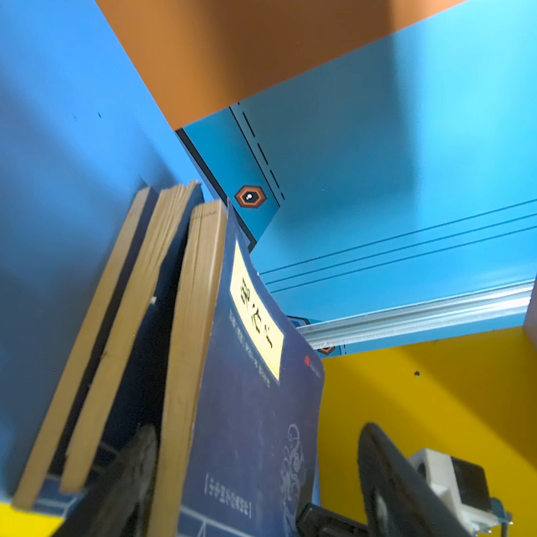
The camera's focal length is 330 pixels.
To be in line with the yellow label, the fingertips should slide 0.006 m to the right.
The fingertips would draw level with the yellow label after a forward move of 0.096 m.
